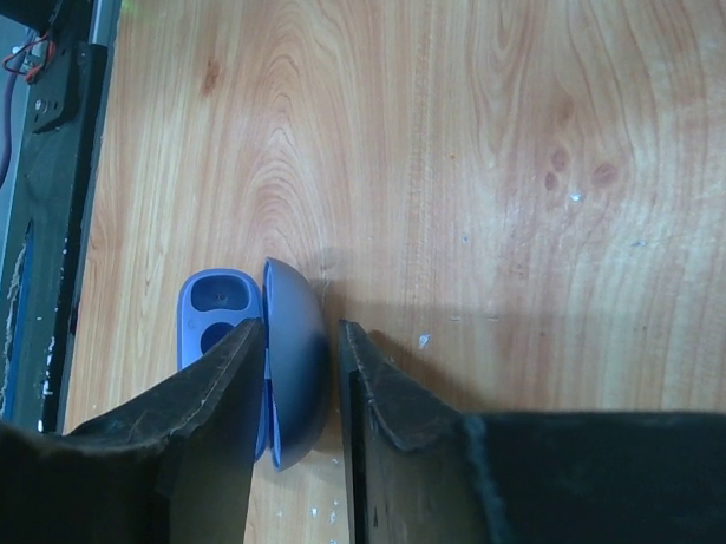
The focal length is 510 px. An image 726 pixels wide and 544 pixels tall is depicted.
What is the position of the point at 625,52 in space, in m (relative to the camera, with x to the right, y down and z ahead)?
(0.058, -0.049, 0.117)

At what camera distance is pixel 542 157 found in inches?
4.93

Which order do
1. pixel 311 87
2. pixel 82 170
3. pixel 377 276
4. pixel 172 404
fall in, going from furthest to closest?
pixel 82 170
pixel 311 87
pixel 377 276
pixel 172 404

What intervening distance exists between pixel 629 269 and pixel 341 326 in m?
0.070

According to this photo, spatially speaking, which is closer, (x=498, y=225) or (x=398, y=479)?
(x=398, y=479)

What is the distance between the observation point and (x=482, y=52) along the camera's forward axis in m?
0.139

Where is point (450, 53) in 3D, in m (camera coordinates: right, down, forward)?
(0.024, -0.062, 0.146)

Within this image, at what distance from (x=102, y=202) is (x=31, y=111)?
0.161 meters

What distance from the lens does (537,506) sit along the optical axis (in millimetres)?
31

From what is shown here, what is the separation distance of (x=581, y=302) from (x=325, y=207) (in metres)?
0.086

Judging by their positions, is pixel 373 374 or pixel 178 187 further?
pixel 178 187

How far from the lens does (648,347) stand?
4.18 inches

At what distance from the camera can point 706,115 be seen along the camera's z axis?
10.6cm

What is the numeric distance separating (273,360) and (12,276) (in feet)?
1.091

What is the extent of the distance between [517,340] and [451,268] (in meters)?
0.025

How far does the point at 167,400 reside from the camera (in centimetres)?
8.4

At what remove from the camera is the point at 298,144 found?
0.596 ft

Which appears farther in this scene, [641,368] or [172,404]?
[641,368]

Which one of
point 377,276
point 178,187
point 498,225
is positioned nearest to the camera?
point 498,225

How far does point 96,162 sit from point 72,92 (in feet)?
0.183

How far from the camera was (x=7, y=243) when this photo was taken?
0.385m

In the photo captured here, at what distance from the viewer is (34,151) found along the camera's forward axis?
36.8cm

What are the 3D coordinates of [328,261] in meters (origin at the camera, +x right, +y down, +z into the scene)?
(-0.011, -0.003, 0.164)
